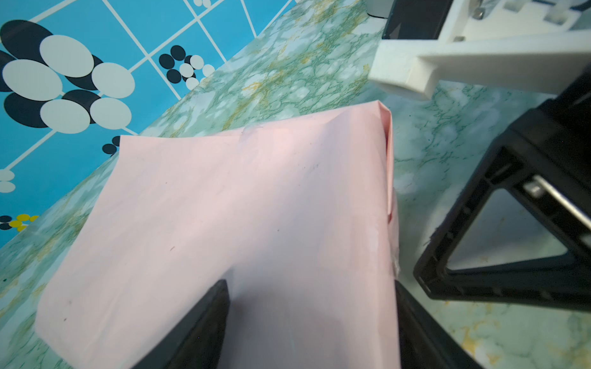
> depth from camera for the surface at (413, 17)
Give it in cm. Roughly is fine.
10 cm or so.
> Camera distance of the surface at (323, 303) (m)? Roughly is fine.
Close to 0.08 m.
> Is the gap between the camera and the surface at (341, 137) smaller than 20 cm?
yes
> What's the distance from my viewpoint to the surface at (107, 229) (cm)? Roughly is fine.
Close to 15 cm.
